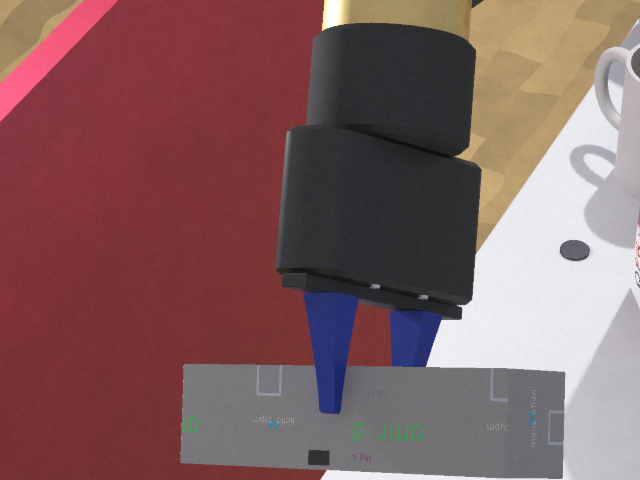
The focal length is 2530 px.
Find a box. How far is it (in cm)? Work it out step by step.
Pixel: (377, 420)
Opposite edges: (371, 471), (375, 366)
Span in pixels = √((375 - 371)² + (471 - 366)²) = 105 px
Real span ≈ 4.4 cm
Depth = focal length × real span / span in pixels = 2530 × 4.4 / 105 = 106.0 cm
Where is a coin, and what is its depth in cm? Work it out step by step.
Pixel: (574, 250)
Opposite edges: (560, 250), (589, 250)
Span in pixels = 589 - 560 = 29 px
Real span ≈ 2.0 cm
Depth = focal length × real span / span in pixels = 2530 × 2.0 / 29 = 174.5 cm
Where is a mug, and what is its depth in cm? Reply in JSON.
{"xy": [628, 116], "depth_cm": 177.2}
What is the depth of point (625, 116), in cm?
177.7
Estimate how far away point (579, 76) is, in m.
3.40
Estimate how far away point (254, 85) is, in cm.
189.7
